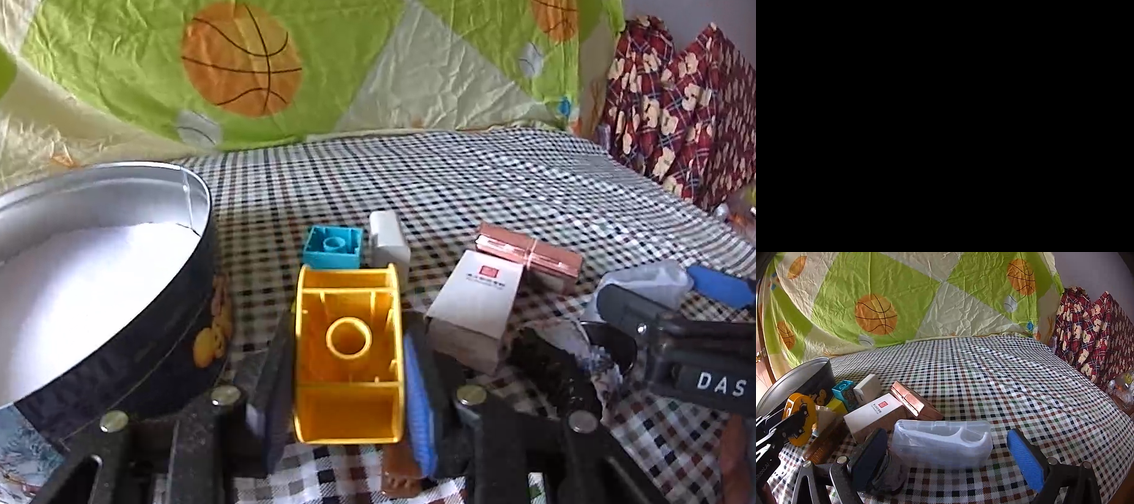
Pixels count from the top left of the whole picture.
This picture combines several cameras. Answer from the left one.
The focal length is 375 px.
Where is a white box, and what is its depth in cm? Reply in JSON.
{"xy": [476, 301], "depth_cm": 19.1}
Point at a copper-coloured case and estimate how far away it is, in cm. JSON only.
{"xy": [531, 256], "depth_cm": 21.8}
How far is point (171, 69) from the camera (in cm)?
40.3
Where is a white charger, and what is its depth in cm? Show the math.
Location: (389, 244)
Edge pixels: (370, 252), (411, 250)
Size in the image = √((411 − 370)² + (252 − 250)²) = 41 px
Actual size ≈ 2.4 cm
Distance from the camera = focal length × actual size / size in the image = 375 × 2.4 / 41 = 22.0 cm
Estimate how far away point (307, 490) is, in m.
0.121
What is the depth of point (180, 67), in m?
0.406
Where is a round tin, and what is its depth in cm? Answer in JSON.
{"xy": [53, 296], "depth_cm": 21.0}
